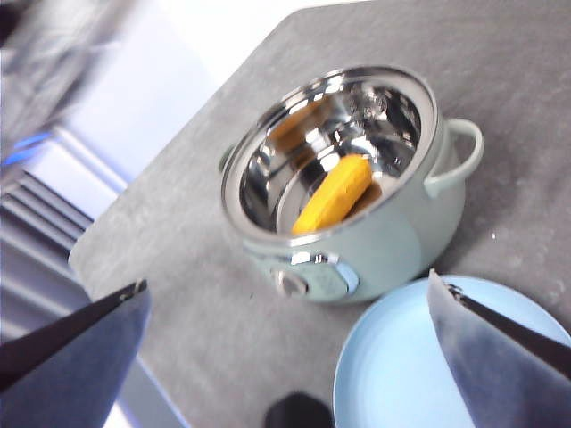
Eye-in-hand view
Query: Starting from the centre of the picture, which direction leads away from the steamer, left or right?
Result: left
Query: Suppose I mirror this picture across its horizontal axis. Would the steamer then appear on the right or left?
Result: right
